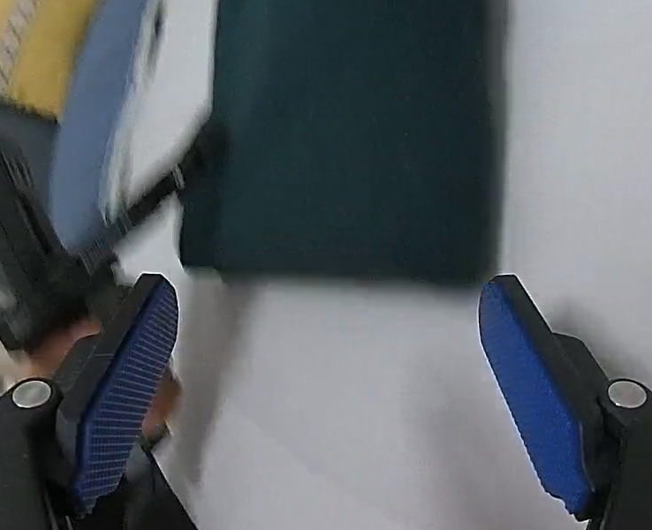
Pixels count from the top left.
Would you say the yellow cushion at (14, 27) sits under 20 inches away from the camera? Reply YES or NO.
NO.
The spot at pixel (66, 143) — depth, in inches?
44.5
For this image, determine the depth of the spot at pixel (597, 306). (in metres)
0.109
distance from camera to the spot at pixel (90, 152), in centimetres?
105.4
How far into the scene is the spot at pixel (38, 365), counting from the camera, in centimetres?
29.6
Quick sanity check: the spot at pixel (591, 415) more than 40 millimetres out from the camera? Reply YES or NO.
YES.
